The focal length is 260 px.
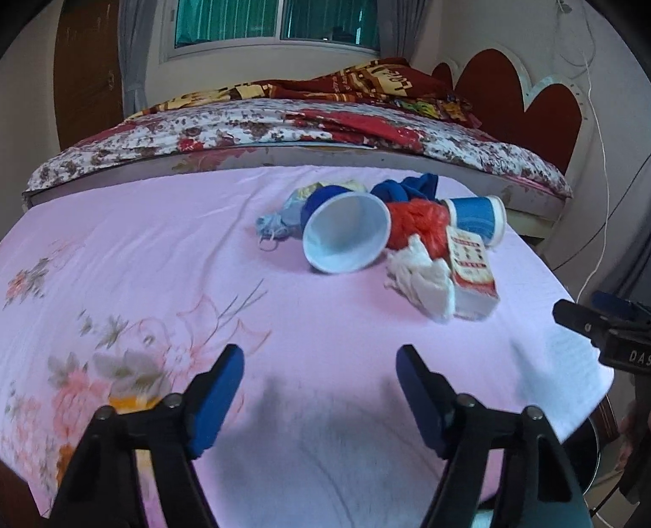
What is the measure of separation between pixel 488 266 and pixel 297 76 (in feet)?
6.273

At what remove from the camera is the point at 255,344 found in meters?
0.182

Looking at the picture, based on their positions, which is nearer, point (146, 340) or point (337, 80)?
point (146, 340)

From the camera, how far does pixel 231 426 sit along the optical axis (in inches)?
5.18

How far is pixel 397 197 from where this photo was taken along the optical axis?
32.2 centimetres

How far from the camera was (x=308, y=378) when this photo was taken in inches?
6.54

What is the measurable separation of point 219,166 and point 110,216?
0.842 ft

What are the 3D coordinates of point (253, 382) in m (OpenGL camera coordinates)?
(-0.049, -0.081, -0.158)

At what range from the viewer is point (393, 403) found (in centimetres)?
15.5

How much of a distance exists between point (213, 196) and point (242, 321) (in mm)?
246

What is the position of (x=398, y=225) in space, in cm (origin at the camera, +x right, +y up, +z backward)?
(7.8, 4.2, -27.0)

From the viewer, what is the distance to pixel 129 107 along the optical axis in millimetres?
1210

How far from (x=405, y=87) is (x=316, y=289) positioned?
4.449 ft

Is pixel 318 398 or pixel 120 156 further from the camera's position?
pixel 120 156

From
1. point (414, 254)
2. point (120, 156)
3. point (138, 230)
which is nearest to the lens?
point (414, 254)

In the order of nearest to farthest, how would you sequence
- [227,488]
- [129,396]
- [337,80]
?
[227,488]
[129,396]
[337,80]

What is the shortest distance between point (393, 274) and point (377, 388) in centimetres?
11.0

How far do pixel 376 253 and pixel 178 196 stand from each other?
0.321 m

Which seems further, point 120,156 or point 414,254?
point 120,156

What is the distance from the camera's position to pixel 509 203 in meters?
0.677

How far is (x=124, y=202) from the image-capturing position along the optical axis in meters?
0.342

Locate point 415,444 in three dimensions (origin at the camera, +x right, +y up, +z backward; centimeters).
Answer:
(6.0, -11.7, -13.1)

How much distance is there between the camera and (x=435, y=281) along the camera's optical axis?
0.199m
